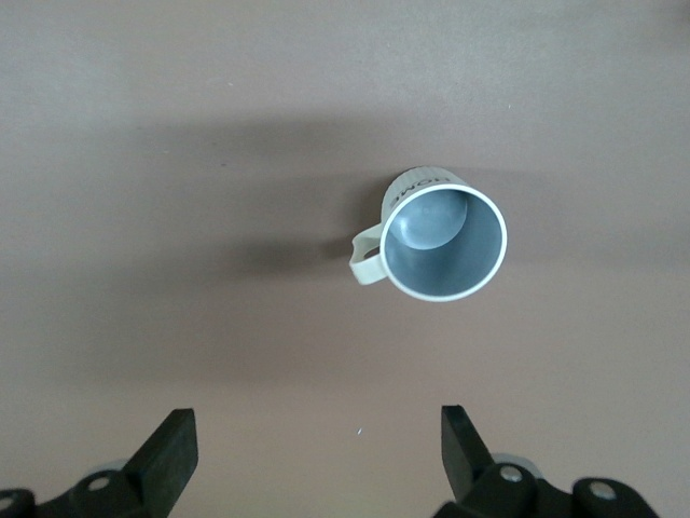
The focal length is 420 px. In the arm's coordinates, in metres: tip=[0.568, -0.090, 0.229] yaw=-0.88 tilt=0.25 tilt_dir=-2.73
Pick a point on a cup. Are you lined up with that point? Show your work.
Cup: pixel (439, 237)
Spot straight below the gripper: (351, 235)
Gap right in the picture ≈ 0.080 m
Gap up in the picture ≈ 0.000 m
Picture right, in the arm's axes = (cos(yaw), sin(yaw)) = (cos(-0.88), sin(-0.88)) = (0.637, -0.771)
Picture up, in the arm's axes = (-sin(yaw), cos(yaw)) = (0.771, 0.637)
Move = gap right × picture right + gap up × picture up = 0.080 × (0.637, -0.771) + 0.000 × (0.771, 0.637) = (0.051, -0.062) m
New position = tip + move = (0.568, -0.090) + (0.051, -0.062) = (0.619, -0.152) m
Length of the move = √(0.051² + (-0.062)²) = 0.080 m
Lined up (within 0.02 m)? 0.080 ≥ 0.02, so no
